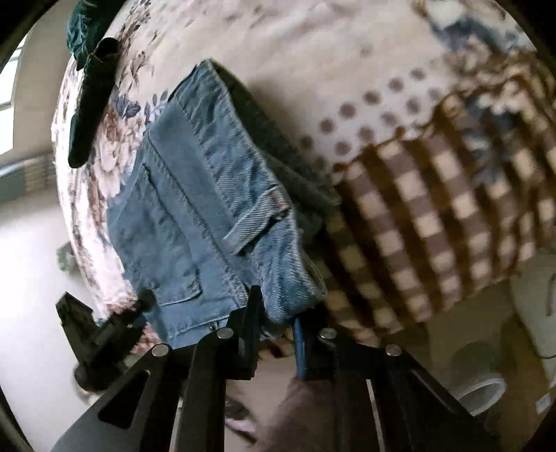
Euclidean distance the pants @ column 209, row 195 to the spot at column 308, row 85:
11.1cm
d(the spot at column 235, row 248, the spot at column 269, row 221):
3.2cm
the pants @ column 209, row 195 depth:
14.3cm
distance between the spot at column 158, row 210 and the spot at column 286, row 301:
15.4cm
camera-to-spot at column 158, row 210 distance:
18.1cm
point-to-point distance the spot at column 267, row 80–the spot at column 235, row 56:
5.3cm
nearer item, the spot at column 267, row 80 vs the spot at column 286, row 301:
the spot at column 286, row 301
